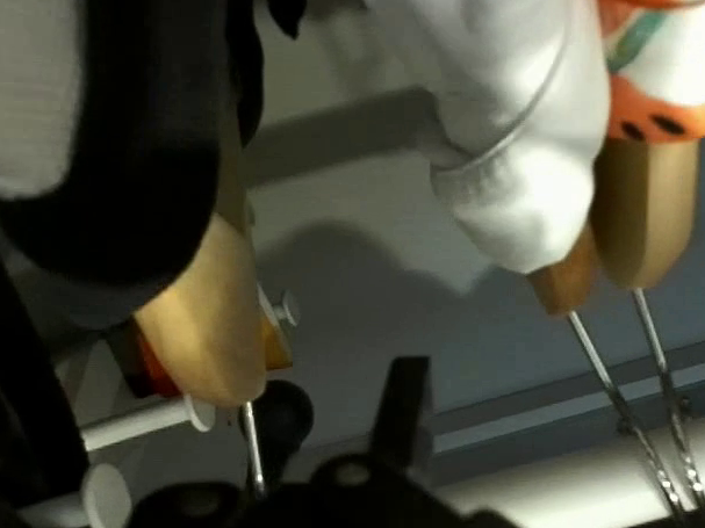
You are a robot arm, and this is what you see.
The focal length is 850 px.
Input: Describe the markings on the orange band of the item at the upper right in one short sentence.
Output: The orange band has dark oval spots on it.
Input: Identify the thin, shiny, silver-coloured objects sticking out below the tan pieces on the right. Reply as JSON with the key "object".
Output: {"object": "metal rods"}
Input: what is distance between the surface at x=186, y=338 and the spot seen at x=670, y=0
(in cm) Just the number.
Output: 16.2
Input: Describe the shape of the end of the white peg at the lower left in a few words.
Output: A round, flat disc
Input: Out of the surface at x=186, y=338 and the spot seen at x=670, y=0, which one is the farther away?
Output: surface at x=186, y=338
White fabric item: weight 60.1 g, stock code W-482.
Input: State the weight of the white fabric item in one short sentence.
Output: The white fabric item weighs 60.1 g.
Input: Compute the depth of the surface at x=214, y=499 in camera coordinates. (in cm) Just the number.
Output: 11.1
